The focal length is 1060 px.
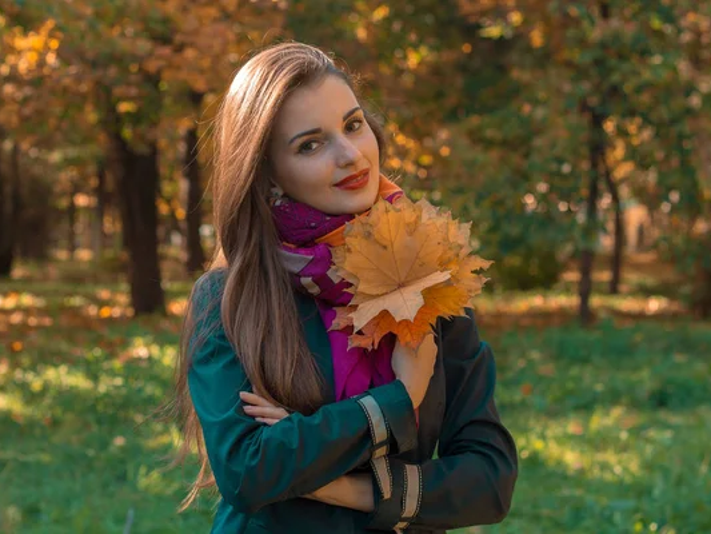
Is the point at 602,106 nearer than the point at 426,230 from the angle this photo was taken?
No

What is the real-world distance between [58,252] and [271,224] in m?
44.2

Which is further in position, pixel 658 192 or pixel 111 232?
pixel 111 232

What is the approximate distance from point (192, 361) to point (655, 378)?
7881 millimetres

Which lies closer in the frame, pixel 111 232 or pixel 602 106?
pixel 602 106

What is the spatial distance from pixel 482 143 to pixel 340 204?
12.2m

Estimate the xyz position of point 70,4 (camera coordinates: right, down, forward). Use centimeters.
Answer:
(-268, -246, 992)

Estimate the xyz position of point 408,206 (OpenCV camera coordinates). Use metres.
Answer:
(0.11, -0.12, 2.17)

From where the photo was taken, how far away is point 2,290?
22.8 m

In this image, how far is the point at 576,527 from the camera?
5.59 meters

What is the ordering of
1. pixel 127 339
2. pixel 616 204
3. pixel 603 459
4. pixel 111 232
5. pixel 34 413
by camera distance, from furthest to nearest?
pixel 111 232 > pixel 616 204 > pixel 127 339 > pixel 34 413 > pixel 603 459

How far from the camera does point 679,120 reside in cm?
1316

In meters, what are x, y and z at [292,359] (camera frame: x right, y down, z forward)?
(-0.13, 0.19, 2.16)

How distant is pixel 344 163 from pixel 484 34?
1264cm

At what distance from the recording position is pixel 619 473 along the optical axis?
6.59 meters

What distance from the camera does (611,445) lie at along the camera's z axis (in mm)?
7385

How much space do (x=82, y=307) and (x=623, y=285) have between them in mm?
13434

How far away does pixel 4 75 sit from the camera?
540 inches

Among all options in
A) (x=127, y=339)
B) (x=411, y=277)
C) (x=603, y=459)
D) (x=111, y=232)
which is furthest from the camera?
(x=111, y=232)

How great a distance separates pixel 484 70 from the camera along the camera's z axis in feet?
51.9

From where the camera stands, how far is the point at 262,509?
218 cm

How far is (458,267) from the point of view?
84.8 inches

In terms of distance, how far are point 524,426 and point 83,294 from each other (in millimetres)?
14581
